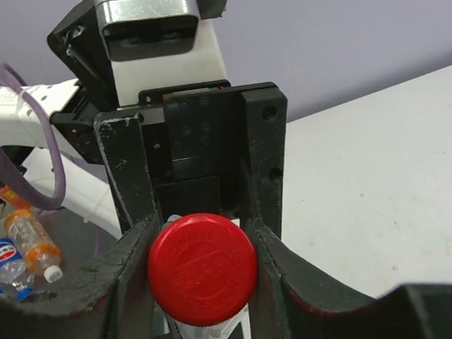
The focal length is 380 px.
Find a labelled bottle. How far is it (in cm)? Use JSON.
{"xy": [26, 232], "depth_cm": 77.8}
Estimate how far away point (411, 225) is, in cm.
58.2
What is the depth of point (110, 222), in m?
0.525
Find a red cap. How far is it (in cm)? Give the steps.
Position in the image: (203, 256)
Endpoints: (202, 214), (202, 326)
Size in the image = 326 - 214 = 112 px
Actual size ≈ 3.0 cm
Depth = focal length * actual size / size in the image = 380 * 3.0 / 112 = 10.2 cm
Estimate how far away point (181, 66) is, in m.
0.201
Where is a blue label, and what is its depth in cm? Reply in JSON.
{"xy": [1, 253], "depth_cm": 81.4}
